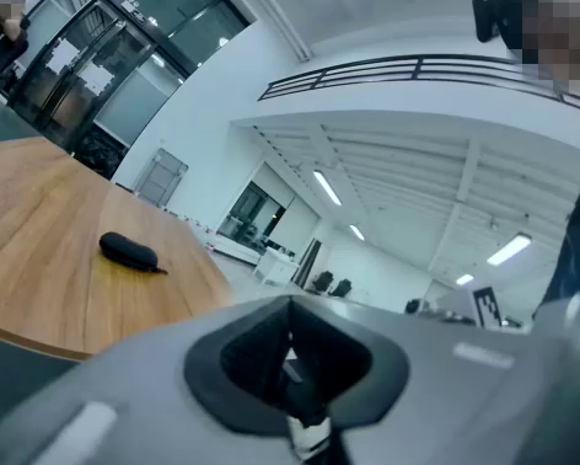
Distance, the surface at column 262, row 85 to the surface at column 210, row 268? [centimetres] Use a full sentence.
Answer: The real-world distance between the surface at column 262, row 85 and the surface at column 210, row 268 is approximately 388.6 centimetres.
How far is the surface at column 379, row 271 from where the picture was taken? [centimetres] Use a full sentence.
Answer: In camera coordinates, the surface at column 379, row 271 has a depth of 503.0 centimetres.
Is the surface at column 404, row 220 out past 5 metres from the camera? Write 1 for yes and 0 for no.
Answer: 0
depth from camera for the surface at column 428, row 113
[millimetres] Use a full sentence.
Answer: Looking through the camera, the surface at column 428, row 113 is about 1078 millimetres away.
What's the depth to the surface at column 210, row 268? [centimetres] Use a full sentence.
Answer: From where the picture was taken, the surface at column 210, row 268 is about 72.3 centimetres away.
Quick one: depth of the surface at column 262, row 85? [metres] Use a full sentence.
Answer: The estimated depth of the surface at column 262, row 85 from the camera is 3.024 metres.
